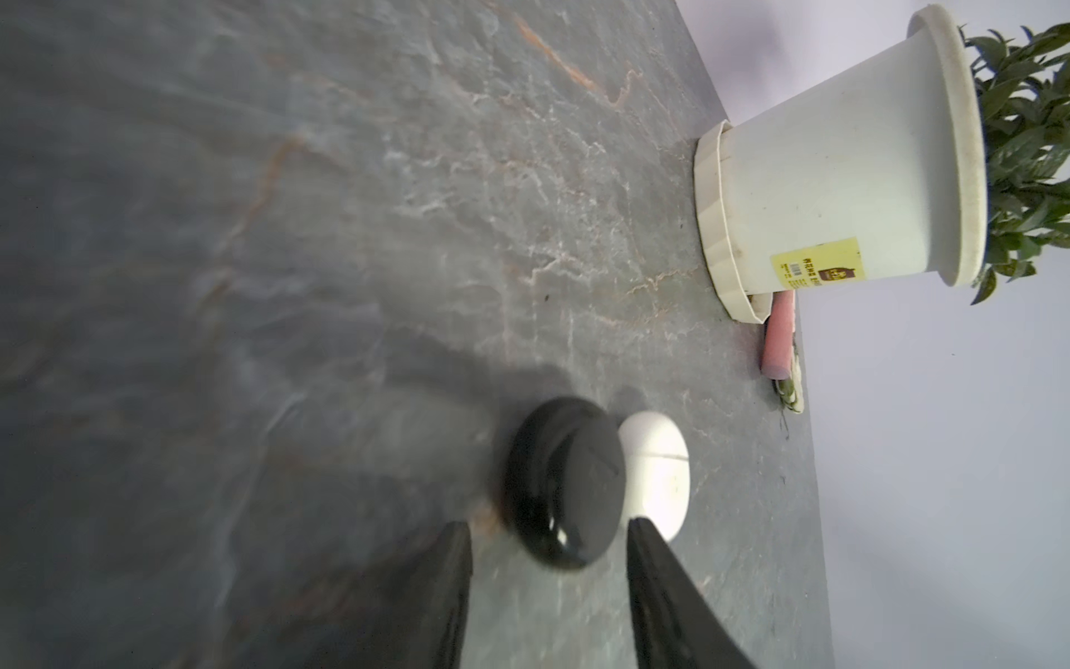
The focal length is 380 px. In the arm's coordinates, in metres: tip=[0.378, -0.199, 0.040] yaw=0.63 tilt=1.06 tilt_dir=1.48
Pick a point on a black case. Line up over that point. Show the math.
Black case: at (564, 480)
Spot straight below the gripper: (485, 529)
Gap right in the picture ≈ 0.012 m
Gap up in the picture ≈ 0.013 m
Picture right, in the arm's axes = (cos(yaw), sin(yaw)) = (cos(0.63), sin(0.63)) = (0.808, 0.589)
Picture up, in the arm's axes = (-sin(yaw), cos(yaw)) = (-0.589, 0.808)
Move = gap right · picture right + gap up · picture up = 0.012 · (0.808, 0.589) + 0.013 · (-0.589, 0.808) = (0.002, 0.018) m
New position = tip + move = (0.378, -0.199) + (0.002, 0.018) = (0.380, -0.181) m
Length of the move = √(0.002² + 0.018²) = 0.018 m
Already lined up (within 0.02 m)? 0.018 < 0.02, so yes
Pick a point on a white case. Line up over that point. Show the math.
White case: at (657, 472)
Spot straight below the gripper: (485, 529)
Gap right in the picture ≈ 0.070 m
Gap up in the picture ≈ 0.011 m
Picture right, in the arm's axes = (cos(yaw), sin(yaw)) = (cos(0.63), sin(0.63)) = (0.808, 0.589)
Picture up, in the arm's axes = (-sin(yaw), cos(yaw)) = (-0.589, 0.808)
Move = gap right · picture right + gap up · picture up = 0.070 · (0.808, 0.589) + 0.011 · (-0.589, 0.808) = (0.050, 0.050) m
New position = tip + move = (0.378, -0.199) + (0.050, 0.050) = (0.428, -0.149) m
Length of the move = √(0.050² + 0.050²) = 0.071 m
Already lined up (within 0.02 m)? 0.071 ≥ 0.02, so no
